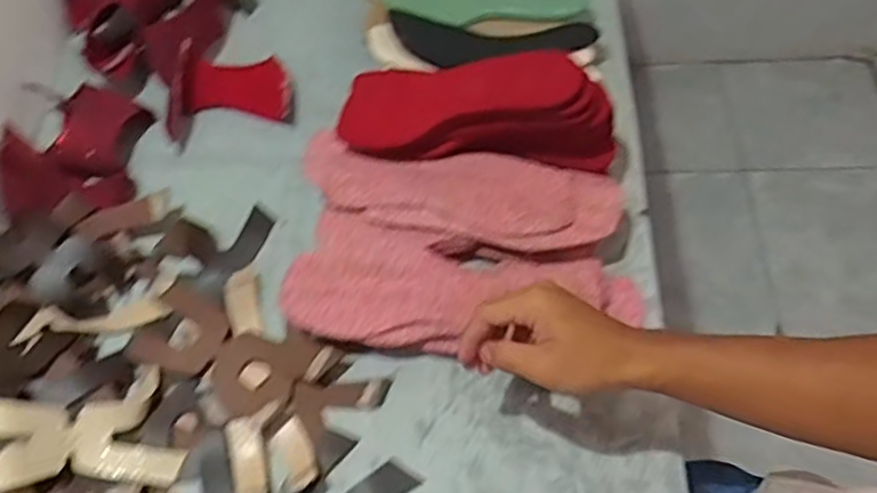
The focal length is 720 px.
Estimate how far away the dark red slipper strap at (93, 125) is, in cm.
78.0
